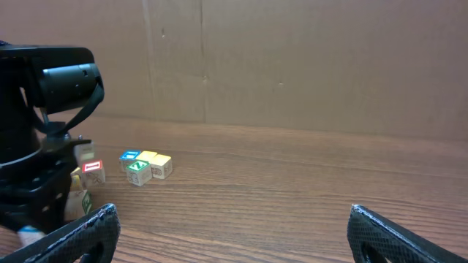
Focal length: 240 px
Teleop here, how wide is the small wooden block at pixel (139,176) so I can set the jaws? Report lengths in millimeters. approx. 38 millimeters
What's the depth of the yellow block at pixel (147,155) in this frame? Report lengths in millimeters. approx. 435 millimeters
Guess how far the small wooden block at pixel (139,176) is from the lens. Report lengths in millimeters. approx. 399 millimeters
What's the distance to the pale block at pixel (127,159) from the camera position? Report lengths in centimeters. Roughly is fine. approx. 43 centimeters
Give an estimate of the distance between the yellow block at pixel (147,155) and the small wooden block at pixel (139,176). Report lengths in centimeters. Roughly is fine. approx. 5 centimeters
